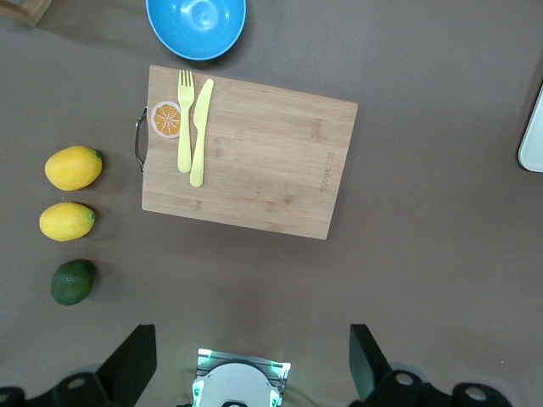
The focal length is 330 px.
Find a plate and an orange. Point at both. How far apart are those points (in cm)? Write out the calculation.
Plate: at (198, 30), depth: about 48.0 cm
Orange: at (166, 112), depth: about 51.0 cm
Gap across the image: about 12.6 cm
Depth gap = 51.0 - 48.0 = 3.0 cm
Straight-line distance = sqrt(gap across the image^2 + depth gap^2) = sqrt(12.6^2 + 3.0^2) = 13.0 cm
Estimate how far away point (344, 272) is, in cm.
61.4
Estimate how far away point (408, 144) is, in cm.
54.6
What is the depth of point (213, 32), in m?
0.48
